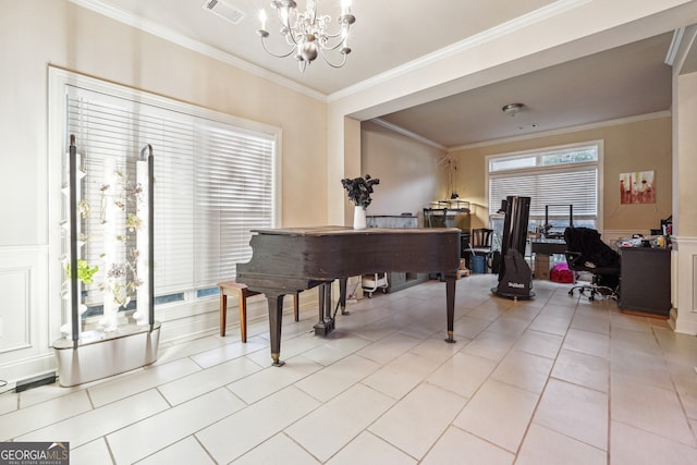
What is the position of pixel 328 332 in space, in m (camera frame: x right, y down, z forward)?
(-0.20, 0.99, 2.89)

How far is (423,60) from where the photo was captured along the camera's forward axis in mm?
3105

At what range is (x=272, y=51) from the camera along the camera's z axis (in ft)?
9.77

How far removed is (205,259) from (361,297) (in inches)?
86.4

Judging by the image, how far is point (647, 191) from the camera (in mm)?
4887

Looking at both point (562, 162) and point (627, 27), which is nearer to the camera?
point (627, 27)

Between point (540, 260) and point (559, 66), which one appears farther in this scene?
point (540, 260)

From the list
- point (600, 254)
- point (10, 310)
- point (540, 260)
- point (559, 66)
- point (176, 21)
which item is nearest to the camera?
point (10, 310)

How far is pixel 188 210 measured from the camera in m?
2.78

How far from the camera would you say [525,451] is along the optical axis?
4.55ft

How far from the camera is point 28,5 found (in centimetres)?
199

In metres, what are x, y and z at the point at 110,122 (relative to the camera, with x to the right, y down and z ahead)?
(-1.91, -0.88, 2.36)

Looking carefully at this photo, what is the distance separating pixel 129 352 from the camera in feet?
7.08

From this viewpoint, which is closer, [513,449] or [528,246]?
[513,449]

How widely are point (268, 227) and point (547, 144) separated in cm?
569

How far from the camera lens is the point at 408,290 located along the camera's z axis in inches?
189

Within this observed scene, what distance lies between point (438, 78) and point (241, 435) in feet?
11.1

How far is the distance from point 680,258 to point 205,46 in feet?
16.6

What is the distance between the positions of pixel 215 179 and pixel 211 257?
31.1 inches

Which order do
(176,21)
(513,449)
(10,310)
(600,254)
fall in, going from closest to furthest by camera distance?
(513,449), (10,310), (176,21), (600,254)

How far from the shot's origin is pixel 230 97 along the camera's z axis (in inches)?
120

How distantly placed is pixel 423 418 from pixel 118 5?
3636 mm

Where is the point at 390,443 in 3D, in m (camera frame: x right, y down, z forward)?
(0.21, 1.04, 1.45)
